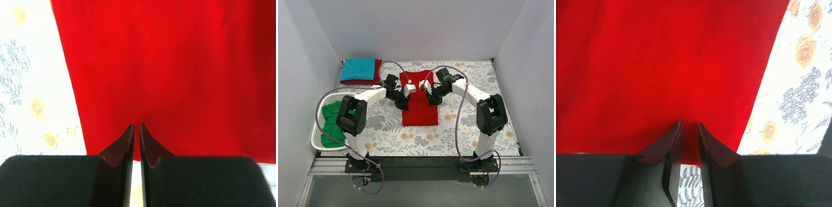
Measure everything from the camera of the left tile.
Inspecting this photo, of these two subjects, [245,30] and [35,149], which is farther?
[35,149]

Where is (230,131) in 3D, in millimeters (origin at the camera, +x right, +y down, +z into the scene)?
(82, 23, 149)

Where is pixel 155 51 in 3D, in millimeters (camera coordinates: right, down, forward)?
(15, -48, 150)

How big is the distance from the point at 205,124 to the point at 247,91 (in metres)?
0.04

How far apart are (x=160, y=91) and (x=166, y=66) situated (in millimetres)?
23

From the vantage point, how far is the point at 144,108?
0.16 metres

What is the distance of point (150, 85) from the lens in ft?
0.52

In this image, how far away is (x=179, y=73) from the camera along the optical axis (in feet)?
0.49

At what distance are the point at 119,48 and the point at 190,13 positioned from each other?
0.217 feet

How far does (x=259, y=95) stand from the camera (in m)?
0.14

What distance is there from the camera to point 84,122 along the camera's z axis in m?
0.18

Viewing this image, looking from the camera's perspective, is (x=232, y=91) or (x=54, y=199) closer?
(x=54, y=199)

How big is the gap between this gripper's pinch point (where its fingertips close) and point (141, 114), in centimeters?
2.0

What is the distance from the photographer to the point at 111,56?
0.16m

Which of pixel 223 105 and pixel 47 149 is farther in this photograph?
pixel 47 149

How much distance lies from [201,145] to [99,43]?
13.5cm

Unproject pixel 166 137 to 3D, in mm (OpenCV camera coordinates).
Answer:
(28, 31, 164)

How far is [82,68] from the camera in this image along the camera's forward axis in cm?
16.9

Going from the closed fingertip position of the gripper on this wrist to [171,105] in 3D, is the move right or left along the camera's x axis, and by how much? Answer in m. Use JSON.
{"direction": "right", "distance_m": 0.032}

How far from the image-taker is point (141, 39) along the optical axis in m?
0.15

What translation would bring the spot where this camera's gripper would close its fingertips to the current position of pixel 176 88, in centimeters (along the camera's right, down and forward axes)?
(3.6, -3.4, 0.5)

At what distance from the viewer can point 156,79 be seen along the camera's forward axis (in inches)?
6.15

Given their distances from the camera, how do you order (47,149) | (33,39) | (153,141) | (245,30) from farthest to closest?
(47,149) → (33,39) → (245,30) → (153,141)

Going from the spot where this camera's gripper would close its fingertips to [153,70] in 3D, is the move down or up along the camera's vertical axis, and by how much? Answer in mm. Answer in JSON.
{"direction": "up", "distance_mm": 51}

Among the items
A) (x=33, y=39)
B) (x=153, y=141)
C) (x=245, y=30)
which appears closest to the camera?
(x=153, y=141)

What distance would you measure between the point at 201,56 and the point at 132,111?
79mm

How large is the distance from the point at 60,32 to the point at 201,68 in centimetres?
14.0
